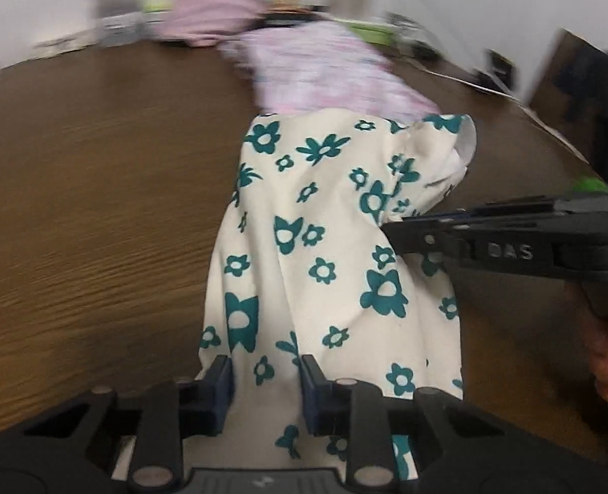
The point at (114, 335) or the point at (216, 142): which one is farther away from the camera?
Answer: the point at (216, 142)
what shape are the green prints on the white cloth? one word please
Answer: flowers
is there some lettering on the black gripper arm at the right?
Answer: yes, there is
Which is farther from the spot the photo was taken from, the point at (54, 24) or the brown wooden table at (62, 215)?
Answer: the point at (54, 24)
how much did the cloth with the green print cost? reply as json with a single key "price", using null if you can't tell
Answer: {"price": null}
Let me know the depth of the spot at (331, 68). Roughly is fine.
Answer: 35cm
